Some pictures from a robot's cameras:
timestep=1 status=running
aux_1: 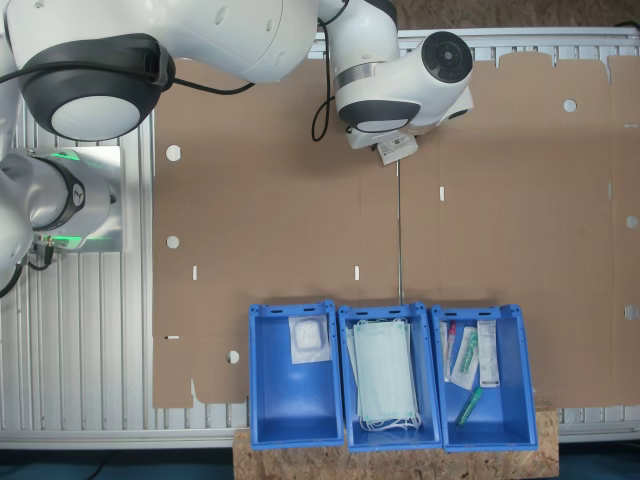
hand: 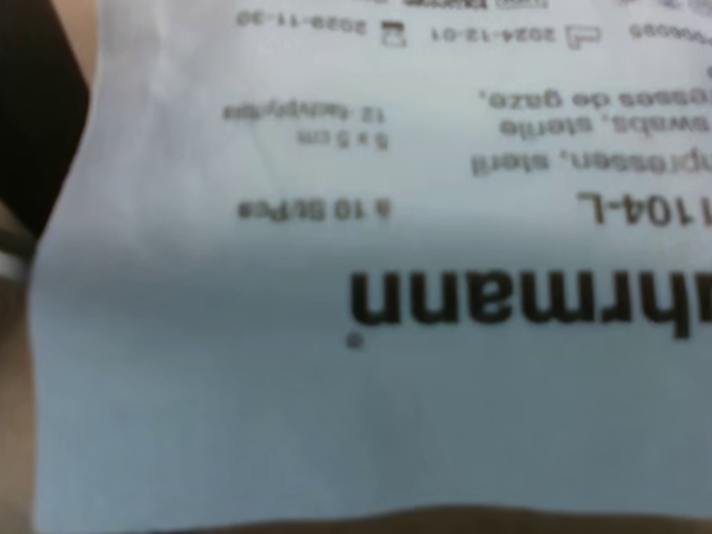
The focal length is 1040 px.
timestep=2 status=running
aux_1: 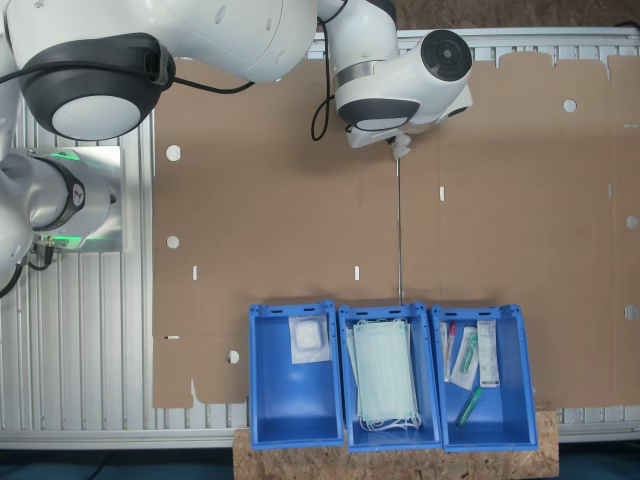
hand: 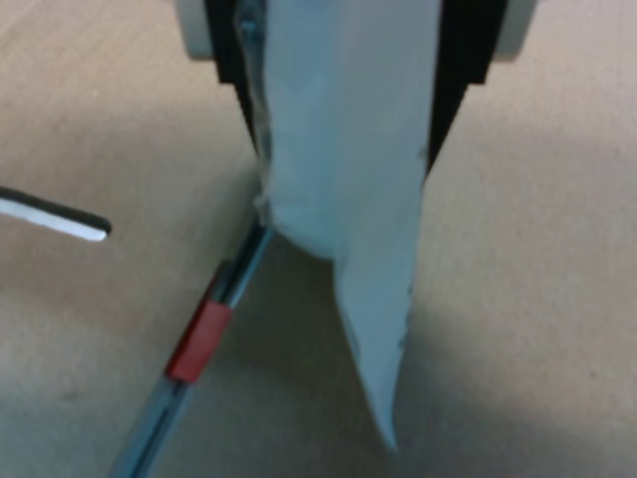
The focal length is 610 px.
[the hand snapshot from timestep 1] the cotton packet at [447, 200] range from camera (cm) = 8
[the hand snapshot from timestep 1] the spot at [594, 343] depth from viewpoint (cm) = 8
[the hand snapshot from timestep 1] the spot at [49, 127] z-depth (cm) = 10
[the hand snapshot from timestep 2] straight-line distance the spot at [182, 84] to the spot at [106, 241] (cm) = 5
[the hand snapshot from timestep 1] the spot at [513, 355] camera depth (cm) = 8
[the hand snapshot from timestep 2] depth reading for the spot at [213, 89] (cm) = 14
